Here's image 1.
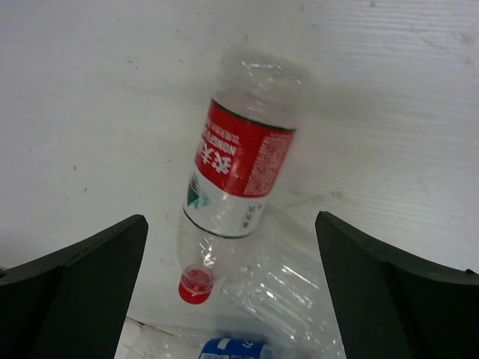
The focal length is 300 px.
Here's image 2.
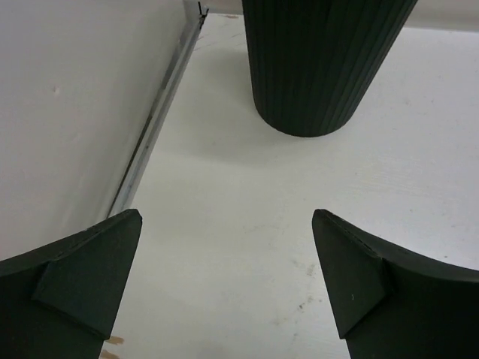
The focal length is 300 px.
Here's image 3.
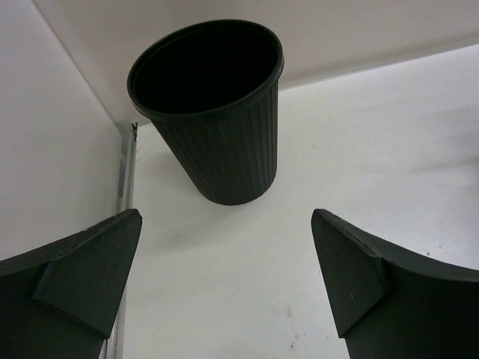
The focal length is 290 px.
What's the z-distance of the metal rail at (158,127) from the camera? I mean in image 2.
53.3cm
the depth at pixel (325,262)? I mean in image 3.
12.9cm
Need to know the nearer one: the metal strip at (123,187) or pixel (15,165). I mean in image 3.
pixel (15,165)
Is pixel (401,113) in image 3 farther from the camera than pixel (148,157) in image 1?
yes
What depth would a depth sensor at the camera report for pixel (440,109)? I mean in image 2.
50.8cm
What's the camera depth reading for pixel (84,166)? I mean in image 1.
33.0cm
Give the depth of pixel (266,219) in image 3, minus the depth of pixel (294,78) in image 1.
34.7cm
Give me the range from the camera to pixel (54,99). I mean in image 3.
55.3cm
